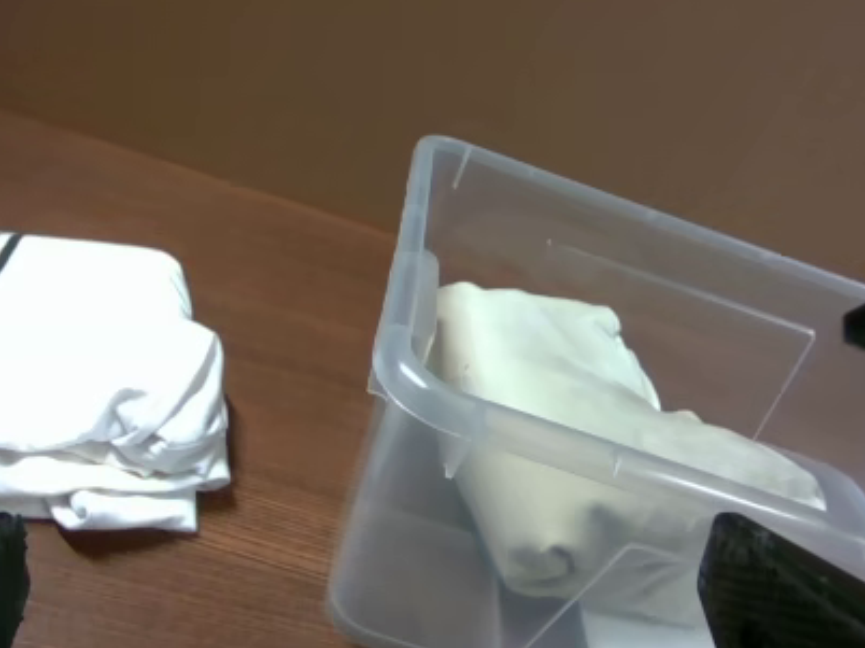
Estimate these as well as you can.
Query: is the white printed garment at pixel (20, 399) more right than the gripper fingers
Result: No.
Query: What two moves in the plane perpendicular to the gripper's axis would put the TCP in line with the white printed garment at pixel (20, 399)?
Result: 0.144 m left / 0.090 m down.
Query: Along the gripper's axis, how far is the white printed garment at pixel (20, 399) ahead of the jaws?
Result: 0.168 m.
